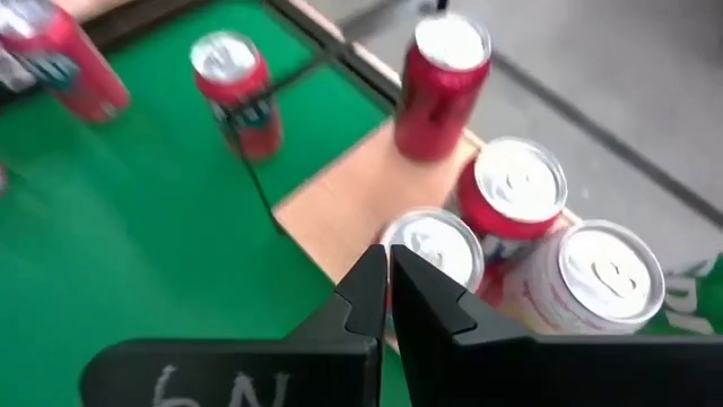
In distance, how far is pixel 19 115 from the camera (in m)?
0.431

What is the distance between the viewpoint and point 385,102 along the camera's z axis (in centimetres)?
44.9

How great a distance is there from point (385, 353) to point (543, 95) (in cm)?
154.4

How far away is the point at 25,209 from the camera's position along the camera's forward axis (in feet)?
1.241

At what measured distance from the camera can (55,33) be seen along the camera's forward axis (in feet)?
1.110

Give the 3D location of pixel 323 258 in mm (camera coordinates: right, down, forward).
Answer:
(-30, 48, 319)

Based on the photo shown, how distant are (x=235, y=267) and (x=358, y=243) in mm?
127

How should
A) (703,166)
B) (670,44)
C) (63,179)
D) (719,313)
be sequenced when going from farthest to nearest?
(670,44) → (703,166) → (63,179) → (719,313)

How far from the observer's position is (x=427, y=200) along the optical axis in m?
0.344

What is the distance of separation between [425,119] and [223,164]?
232 millimetres

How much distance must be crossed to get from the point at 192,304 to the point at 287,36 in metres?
0.357

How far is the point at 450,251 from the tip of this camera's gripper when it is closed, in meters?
0.094

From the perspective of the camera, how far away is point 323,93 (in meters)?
0.453

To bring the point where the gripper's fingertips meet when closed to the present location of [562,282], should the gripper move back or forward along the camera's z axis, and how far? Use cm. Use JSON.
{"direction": "forward", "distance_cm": 8.3}

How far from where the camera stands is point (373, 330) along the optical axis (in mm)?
60

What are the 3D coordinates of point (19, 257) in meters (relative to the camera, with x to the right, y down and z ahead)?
(-0.332, 0.054, 0.357)

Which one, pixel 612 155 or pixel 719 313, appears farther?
pixel 612 155

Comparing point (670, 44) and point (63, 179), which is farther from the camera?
point (670, 44)

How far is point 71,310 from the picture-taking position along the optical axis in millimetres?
336

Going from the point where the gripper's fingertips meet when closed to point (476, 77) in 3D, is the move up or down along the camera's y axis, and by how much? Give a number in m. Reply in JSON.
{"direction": "up", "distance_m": 0.107}

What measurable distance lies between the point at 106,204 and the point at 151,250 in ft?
0.256

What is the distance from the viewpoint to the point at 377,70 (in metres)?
0.457

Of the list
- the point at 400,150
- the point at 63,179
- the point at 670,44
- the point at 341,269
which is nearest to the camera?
the point at 341,269

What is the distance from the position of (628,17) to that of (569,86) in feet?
2.018

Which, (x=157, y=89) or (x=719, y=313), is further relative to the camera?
(x=157, y=89)

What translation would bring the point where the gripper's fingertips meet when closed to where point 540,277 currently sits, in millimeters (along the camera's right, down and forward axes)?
(90, 23, 94)

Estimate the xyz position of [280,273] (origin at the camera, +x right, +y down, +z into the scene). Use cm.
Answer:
(-7.6, 6.8, 35.6)
